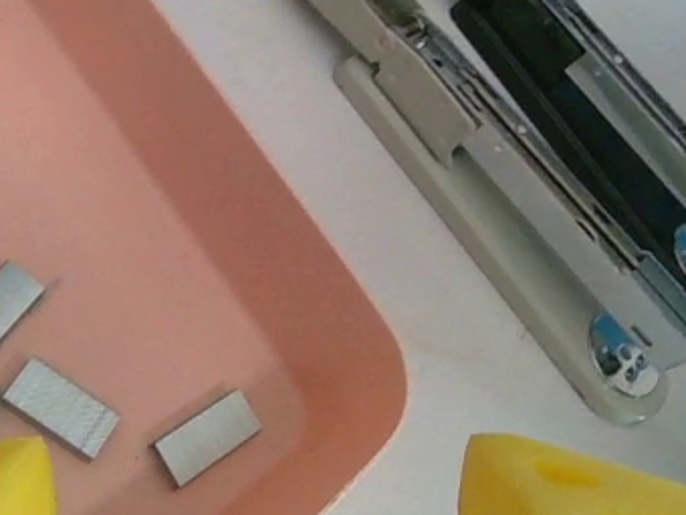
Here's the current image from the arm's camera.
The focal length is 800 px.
Range to the surface at (255, 356)? Answer in a sentence.
The depth is 21.9cm.
What's the depth of the surface at (43, 198) in this frame? Tell me briefly.
Approximately 20.6cm.
nearer the camera? the surface at (523, 364) or the surface at (243, 140)
Tell me briefly.
Should be the surface at (243, 140).
how far away is the surface at (438, 398) from the camera in this shot
Answer in a sentence.
That's 24.4cm.
Who's farther from the camera here, the surface at (198, 21) or the surface at (63, 326)? Answer in a sentence.
The more distant is the surface at (198, 21).
If I drew a straight line from the surface at (43, 198) to the surface at (438, 398), how long would it be? Tell me briefly.
Approximately 12.8cm.
The surface at (523, 364) to the surface at (243, 140), how far? Answer in a sentence.
I'd say 12.3cm.
Can you measure the surface at (255, 356) to the surface at (198, 21)? Tell me briefly.
Roughly 11.5cm in a straight line.
